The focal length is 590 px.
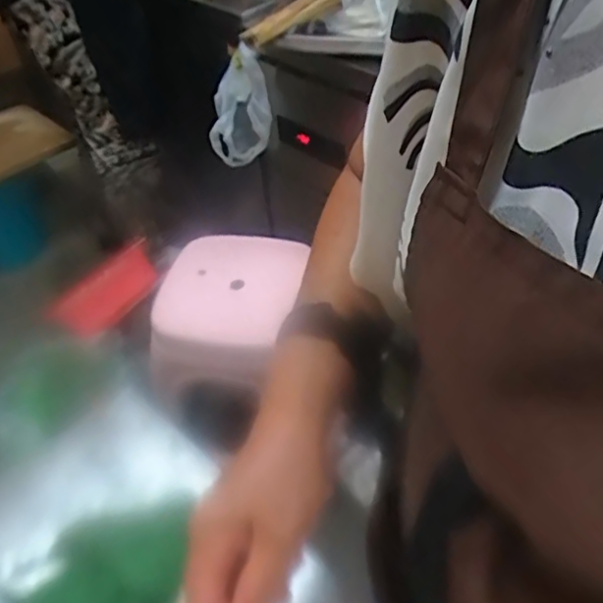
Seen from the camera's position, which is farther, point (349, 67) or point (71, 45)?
point (71, 45)

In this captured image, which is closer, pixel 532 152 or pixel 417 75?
pixel 532 152

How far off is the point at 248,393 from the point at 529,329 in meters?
1.059

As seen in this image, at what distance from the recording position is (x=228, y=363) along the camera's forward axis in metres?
1.213

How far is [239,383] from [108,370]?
30.7 centimetres

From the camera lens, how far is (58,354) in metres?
1.245

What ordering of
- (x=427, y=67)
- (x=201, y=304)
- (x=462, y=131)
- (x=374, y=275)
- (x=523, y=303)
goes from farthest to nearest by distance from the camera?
(x=201, y=304) > (x=374, y=275) > (x=427, y=67) > (x=462, y=131) > (x=523, y=303)

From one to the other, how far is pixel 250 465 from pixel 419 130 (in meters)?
0.200

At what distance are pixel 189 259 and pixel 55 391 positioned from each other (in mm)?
439

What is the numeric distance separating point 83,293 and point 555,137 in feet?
4.547

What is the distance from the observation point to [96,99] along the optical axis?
1630mm

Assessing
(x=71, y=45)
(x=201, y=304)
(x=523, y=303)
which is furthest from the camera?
(x=71, y=45)

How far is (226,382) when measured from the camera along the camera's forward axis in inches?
47.82

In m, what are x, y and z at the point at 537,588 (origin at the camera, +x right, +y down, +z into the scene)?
(0.113, 0.137, 0.283)

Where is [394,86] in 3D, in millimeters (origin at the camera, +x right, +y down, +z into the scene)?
(45, -104, 288)

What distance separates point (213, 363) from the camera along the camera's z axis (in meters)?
1.198

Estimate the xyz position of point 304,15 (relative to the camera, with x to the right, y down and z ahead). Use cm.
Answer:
(0.7, -57.9, 120.1)

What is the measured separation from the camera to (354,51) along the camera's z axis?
119.1 cm

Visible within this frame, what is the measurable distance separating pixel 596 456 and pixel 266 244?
1.066 m

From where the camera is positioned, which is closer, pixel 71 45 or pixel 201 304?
pixel 201 304

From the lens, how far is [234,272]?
120.2 cm

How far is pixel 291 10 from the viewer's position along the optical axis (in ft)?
3.826

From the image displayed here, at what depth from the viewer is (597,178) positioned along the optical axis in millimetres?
200
